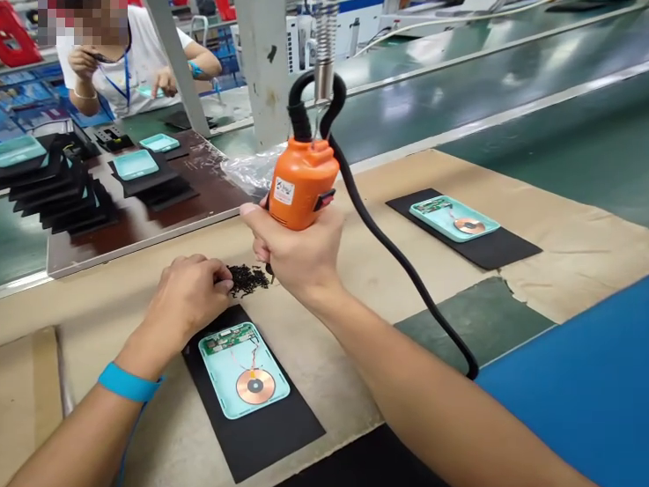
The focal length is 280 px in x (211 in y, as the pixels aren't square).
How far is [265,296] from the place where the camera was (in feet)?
1.218

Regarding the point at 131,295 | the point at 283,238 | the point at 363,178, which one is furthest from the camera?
the point at 363,178

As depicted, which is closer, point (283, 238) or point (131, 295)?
point (283, 238)

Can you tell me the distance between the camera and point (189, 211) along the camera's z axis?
19.05 inches

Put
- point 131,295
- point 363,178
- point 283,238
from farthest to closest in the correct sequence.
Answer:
point 363,178 → point 131,295 → point 283,238

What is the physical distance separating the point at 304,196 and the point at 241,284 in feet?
0.823

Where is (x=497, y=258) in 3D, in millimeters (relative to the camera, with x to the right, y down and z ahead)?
(225, 25, 451)

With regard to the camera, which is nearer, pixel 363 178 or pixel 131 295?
pixel 131 295

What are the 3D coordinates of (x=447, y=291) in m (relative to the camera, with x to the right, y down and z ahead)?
(0.149, 0.080, 0.408)

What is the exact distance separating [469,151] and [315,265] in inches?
23.15

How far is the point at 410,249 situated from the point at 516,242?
5.70 inches

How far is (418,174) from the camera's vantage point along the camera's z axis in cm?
58.8

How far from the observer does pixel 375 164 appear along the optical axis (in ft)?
2.035

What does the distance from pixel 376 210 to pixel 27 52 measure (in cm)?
394.9

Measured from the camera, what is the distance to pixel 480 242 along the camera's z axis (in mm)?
466

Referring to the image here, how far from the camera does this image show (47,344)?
294 mm

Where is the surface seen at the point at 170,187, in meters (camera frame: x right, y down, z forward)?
(-0.280, -0.139, 0.453)

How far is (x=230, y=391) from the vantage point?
28.2 centimetres

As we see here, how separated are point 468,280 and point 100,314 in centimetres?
50.5

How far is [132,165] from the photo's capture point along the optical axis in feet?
1.490

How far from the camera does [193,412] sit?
0.884 feet

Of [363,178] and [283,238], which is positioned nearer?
[283,238]

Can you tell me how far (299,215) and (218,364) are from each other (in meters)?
0.249
